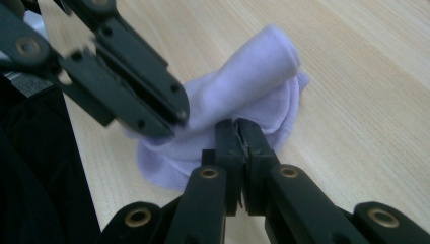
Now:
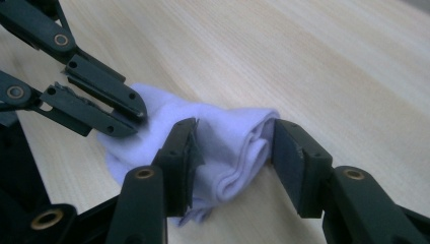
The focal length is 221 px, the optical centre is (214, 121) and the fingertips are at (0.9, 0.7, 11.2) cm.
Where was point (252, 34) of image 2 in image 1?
[313, 39]
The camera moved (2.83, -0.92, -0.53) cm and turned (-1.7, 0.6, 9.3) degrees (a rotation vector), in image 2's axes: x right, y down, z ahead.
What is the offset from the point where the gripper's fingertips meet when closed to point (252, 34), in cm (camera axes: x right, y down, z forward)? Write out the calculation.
Match in image 1: (313, 39)
Lens distortion: small
Corrected for the turn = (313, 39) rotated by (1.7, -0.6, -9.3) degrees = (296, 17)
Disparity in x = 296 - 252 = 44 px
Pixels from centre = 296 - 214 = 82 px
Depth = (focal length * move right - pixels from centre * move ahead) / disparity = (221 * 2.83 - 82 * (-0.53)) / 44 = (625.43 - (-43.46)) / 44 = 668.89 / 44 = 15.2 cm
Right of the camera = (x - centre x) * depth / focal length = (252 - 214) * 15.2 / 221 = 2.6 cm
Down from the camera = (y - centre y) * depth / focal length = (34 - 121) * 15.2 / 221 = -6.0 cm
From the fingertips = (right, down, depth) - fingertips = (2.6, -6.0, 15.2) - (0.9, 0.7, 11.2) = (1.7, -6.7, 4.0) cm
Between the fingers? no
